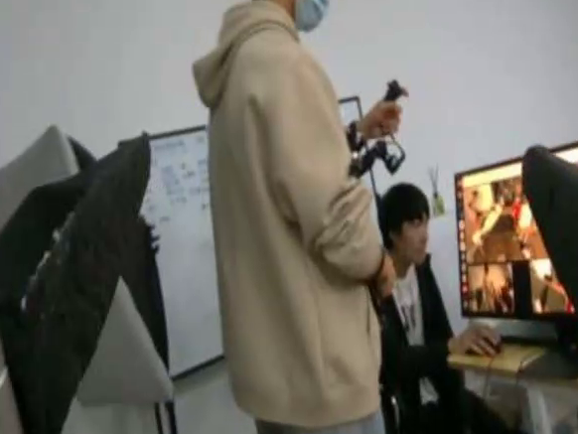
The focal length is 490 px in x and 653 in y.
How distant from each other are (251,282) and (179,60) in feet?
6.387

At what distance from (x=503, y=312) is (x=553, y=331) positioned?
14.6cm

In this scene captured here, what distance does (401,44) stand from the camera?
3.428 metres

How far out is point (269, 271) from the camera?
103.4cm

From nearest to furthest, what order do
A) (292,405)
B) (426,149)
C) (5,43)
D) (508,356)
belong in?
(292,405) < (508,356) < (5,43) < (426,149)

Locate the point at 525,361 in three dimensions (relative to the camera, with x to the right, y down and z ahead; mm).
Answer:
(714, 322, 1462)

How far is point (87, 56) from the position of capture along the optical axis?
256.6 cm

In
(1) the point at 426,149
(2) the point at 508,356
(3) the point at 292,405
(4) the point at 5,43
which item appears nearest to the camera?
(3) the point at 292,405

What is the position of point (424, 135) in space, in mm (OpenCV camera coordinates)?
(982, -446, 3439)

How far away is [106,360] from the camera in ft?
5.184

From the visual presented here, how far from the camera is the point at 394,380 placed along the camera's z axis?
202.8 centimetres

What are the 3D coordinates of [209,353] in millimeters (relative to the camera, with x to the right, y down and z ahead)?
(-410, 523, 2568)

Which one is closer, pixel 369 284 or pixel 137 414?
pixel 369 284

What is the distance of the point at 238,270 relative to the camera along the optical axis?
108.8 centimetres

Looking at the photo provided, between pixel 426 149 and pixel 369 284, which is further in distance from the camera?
pixel 426 149

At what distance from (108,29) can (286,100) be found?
6.549 feet

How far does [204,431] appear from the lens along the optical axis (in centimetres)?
262.3

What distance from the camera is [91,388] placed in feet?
5.568

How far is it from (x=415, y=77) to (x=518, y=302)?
7.188ft

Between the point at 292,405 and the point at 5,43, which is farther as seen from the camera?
the point at 5,43

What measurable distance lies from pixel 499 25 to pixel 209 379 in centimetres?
309.4

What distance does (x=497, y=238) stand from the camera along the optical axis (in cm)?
154.8

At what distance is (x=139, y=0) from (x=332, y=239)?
2.185 m
